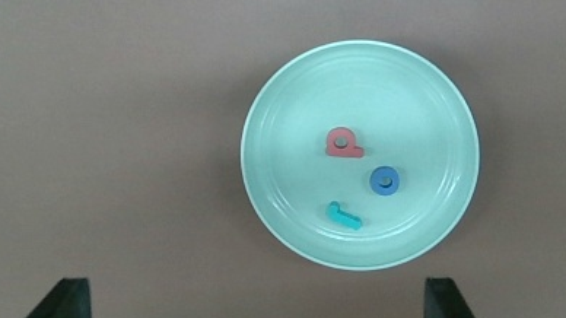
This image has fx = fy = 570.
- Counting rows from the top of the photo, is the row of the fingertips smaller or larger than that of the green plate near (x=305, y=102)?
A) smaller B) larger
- B) larger
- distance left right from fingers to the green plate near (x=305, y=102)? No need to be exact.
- 19 mm to the right
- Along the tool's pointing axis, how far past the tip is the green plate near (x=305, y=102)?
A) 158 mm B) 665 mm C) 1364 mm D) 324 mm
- D) 324 mm
